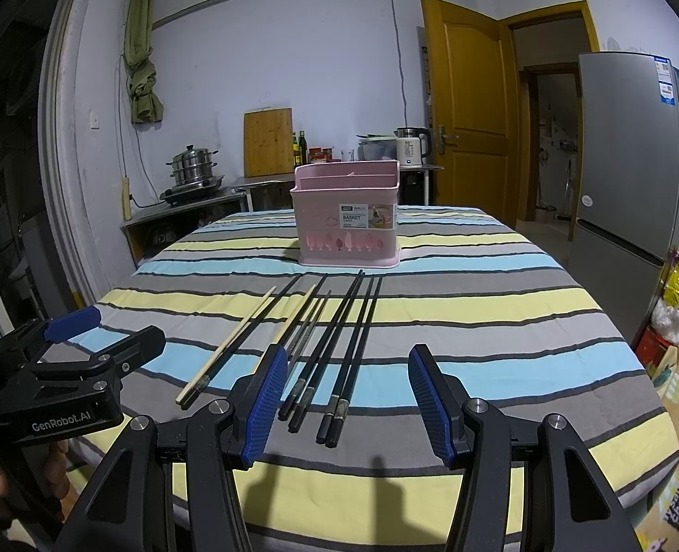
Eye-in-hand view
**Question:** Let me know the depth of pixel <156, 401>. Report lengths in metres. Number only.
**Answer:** 0.19

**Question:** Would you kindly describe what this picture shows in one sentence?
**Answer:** Black grippers reach over a table with a striped cloth, where several chopsticks lie in front of a pink plastic basket in a home kitchen area.

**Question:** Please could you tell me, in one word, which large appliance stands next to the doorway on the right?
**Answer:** Fridge

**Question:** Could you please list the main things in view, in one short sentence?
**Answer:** There are chopsticks, a pink basket, a striped tablecloth, robot grippers, a steamer pot, a wooden board, a kettle, a door and a fridge.

